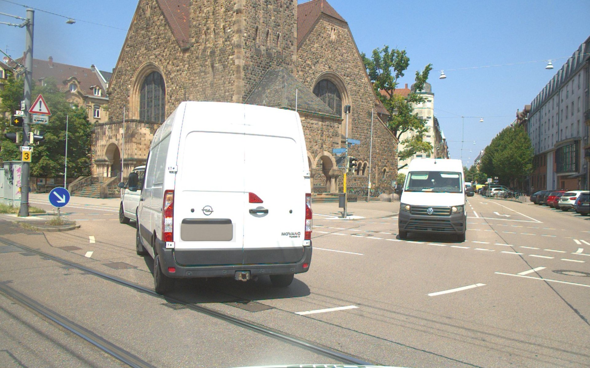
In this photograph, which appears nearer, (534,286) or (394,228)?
(534,286)

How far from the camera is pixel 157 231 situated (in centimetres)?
673

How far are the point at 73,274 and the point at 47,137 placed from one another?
5107 centimetres

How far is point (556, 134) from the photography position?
76.7 meters

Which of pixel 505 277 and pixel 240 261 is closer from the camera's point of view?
pixel 240 261

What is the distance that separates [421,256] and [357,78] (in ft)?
154

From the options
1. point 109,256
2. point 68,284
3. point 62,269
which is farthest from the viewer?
point 109,256

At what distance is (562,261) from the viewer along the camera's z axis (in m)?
11.0

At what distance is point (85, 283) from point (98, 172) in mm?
45856

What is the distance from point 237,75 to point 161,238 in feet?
116

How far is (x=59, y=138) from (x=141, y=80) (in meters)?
11.4

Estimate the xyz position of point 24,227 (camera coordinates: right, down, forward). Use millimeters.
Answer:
(-8448, 1358, 15219)

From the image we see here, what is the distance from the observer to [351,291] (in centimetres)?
728

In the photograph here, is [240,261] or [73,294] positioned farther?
[73,294]

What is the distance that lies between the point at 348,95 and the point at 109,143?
83.4ft

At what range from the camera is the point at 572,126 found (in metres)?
64.7

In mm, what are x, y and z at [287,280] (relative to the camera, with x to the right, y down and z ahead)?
(-182, 1355, 7091)

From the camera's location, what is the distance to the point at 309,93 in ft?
138

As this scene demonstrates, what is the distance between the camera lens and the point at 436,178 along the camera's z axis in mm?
17117

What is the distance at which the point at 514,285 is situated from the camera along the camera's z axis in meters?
7.99

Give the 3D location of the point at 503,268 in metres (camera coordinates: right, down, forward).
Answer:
(3.96, 1.63, 9.66)

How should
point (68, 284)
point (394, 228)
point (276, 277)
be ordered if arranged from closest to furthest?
point (276, 277), point (68, 284), point (394, 228)

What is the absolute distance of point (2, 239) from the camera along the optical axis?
501 inches
